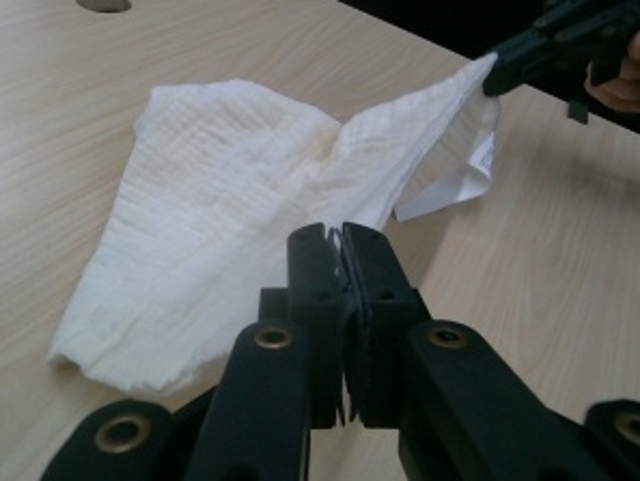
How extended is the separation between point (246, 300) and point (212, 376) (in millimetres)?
37

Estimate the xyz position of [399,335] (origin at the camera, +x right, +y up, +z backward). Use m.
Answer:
(0.013, -0.016, -0.080)

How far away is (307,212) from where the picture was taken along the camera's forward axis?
248mm

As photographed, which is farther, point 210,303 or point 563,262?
point 563,262

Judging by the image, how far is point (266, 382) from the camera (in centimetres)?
6.3

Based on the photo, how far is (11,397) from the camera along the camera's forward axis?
175 mm

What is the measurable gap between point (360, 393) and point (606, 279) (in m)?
0.297

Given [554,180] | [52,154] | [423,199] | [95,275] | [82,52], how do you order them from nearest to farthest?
1. [95,275]
2. [52,154]
3. [423,199]
4. [82,52]
5. [554,180]

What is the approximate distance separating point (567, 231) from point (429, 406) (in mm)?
323

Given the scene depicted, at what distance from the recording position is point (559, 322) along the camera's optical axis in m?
0.281

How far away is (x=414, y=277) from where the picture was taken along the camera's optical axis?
276 mm

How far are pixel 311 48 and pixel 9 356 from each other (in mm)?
379

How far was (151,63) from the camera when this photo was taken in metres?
0.368

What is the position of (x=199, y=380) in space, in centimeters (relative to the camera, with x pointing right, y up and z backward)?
(-5.1, -5.9, -19.5)

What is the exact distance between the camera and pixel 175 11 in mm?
444

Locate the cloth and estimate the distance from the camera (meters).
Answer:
(207, 223), 0.242 meters

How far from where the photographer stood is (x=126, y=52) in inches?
14.59

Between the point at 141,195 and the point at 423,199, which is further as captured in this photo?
the point at 423,199
